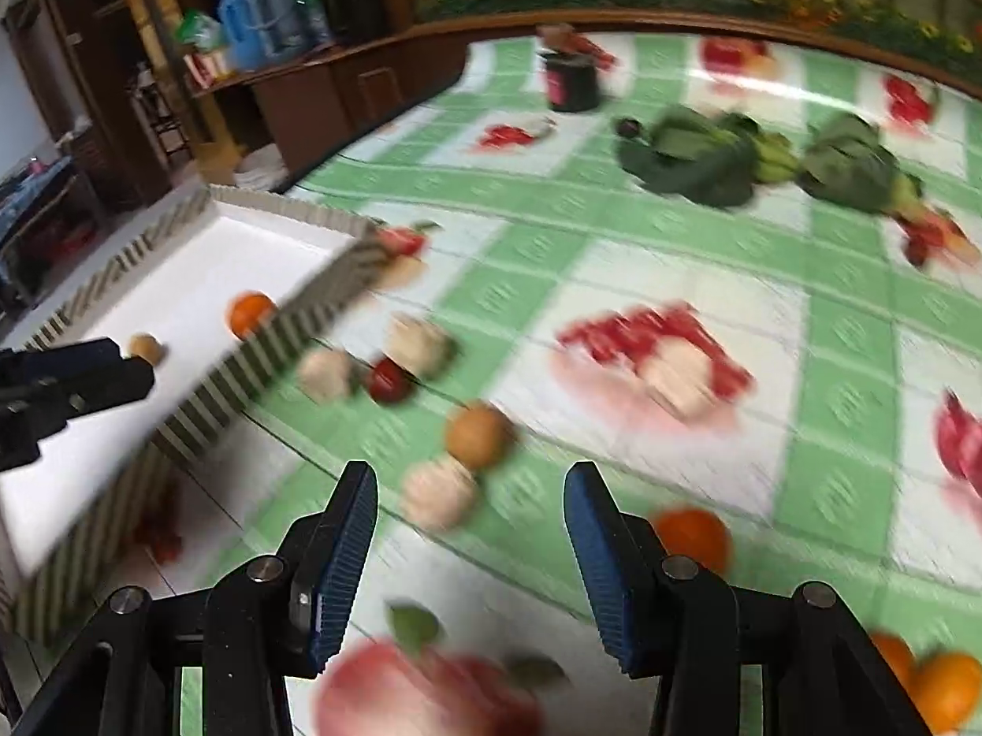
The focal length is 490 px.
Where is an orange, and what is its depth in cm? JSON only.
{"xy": [693, 538], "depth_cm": 13.4}
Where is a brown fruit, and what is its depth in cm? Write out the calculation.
Position in the image: (477, 436)
Endpoints: (453, 415), (506, 458)
Apparent size = √((506 − 453)² + (458 − 415)²) = 68 px
True size ≈ 2.7 cm
Distance from the camera = focal length × true size ÷ apparent size = 490 × 2.7 ÷ 68 = 19.5 cm
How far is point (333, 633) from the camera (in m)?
0.071
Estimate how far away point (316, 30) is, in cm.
131.7
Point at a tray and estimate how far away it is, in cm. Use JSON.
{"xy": [294, 329], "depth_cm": 26.3}
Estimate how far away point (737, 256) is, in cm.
25.3
